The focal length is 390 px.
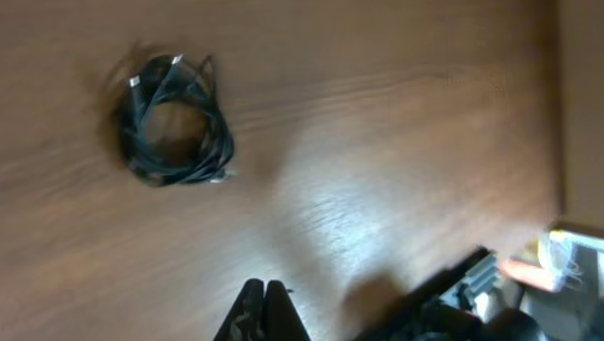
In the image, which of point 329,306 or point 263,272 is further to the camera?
point 329,306

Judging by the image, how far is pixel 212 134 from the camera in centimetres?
38.5

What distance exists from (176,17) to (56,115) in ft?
0.460

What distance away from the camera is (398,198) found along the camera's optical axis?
0.577 metres

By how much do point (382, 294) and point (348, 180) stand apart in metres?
0.183

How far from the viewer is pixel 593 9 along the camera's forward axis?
2.673 ft

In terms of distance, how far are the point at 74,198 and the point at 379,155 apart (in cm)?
37.8

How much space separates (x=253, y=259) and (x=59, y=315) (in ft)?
0.627

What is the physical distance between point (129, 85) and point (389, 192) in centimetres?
37.3

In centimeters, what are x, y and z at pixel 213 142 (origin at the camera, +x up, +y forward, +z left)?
(2.8, 38.2, 8.8)

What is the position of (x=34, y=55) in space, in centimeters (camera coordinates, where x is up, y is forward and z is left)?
(9.1, 29.0, 21.1)

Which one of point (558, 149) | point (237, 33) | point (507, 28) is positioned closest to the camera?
point (237, 33)

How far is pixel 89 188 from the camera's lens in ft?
1.063

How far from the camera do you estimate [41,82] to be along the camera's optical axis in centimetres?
29.5

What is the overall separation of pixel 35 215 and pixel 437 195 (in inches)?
21.42

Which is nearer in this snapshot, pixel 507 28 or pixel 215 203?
pixel 215 203

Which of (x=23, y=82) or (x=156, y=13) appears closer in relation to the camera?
(x=23, y=82)

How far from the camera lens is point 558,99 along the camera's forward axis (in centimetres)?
88.4

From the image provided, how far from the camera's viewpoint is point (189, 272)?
0.387 meters

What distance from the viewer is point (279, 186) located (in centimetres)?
44.6

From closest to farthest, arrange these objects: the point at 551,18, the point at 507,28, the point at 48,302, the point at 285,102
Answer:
the point at 48,302
the point at 285,102
the point at 507,28
the point at 551,18

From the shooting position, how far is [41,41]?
0.959 feet

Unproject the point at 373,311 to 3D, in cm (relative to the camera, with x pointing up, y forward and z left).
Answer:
(-19.8, 56.6, -10.0)
